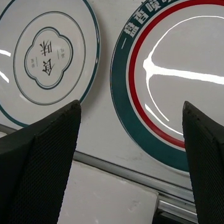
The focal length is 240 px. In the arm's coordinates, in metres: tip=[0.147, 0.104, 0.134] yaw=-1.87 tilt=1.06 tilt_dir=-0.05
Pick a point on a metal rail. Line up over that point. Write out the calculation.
Metal rail: pixel (122, 168)
Spot straight below the gripper: (180, 107)
Gap right in the image ~ -0.074 m
Gap up in the image ~ -0.073 m
Image right, in the arm's axes = (cos(yaw), sin(yaw)) = (cos(-1.87), sin(-1.87)) = (-0.295, -0.956)
Image up, in the arm's axes = (-sin(yaw), cos(yaw)) = (0.956, -0.295)
Move = gap right * image right + gap up * image up = -0.074 * (-0.295, -0.956) + (-0.073) * (0.956, -0.295) = (-0.048, 0.092) m
Goal = tip + move = (0.147, 0.104) + (-0.048, 0.092) = (0.099, 0.196) m
Length of the move = sqrt((-0.048)**2 + 0.092**2) = 0.104 m
Lined up before the move (within 0.02 m)? 0.104 >= 0.02, so no
